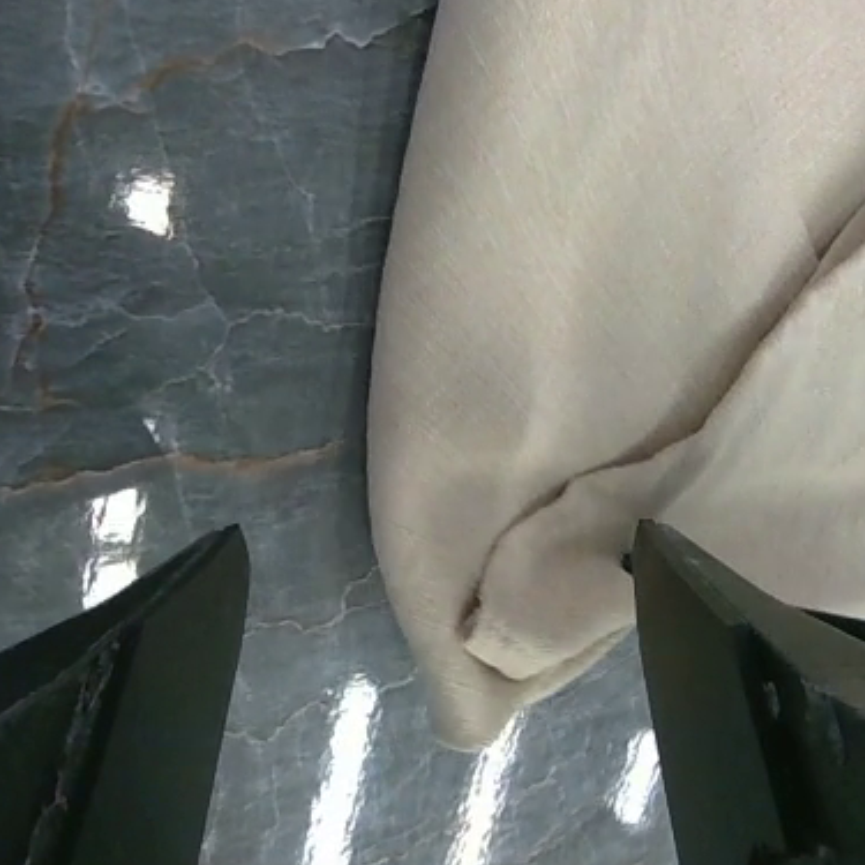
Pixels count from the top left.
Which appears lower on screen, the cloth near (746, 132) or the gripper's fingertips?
In the shot, the gripper's fingertips appear lower than the cloth near (746, 132).
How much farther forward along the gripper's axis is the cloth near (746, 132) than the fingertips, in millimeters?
Approx. 108mm.
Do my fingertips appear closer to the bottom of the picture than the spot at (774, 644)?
No.
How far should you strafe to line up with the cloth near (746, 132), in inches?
Best guess: 2.8in to the right.
